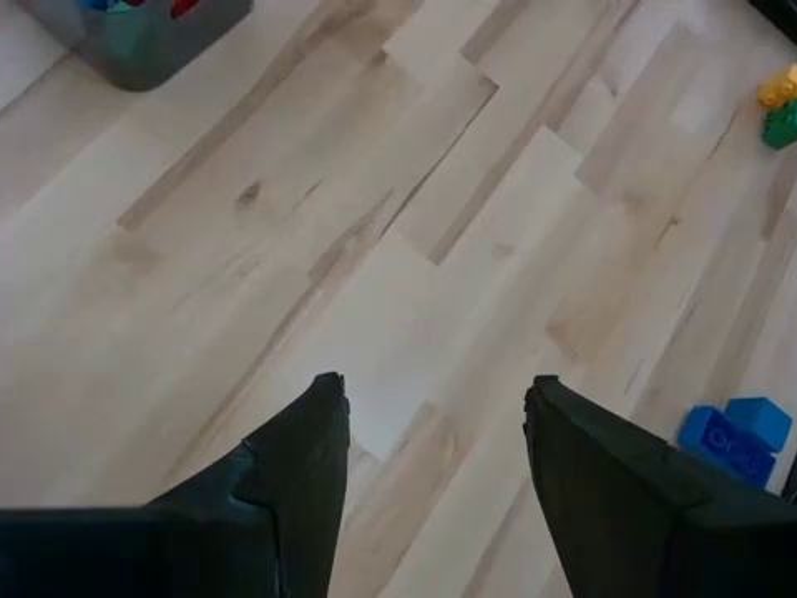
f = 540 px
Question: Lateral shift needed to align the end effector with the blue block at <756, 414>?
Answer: 0.254 m right, more or less.

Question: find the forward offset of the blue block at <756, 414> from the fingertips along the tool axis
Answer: That'd be 0.240 m.

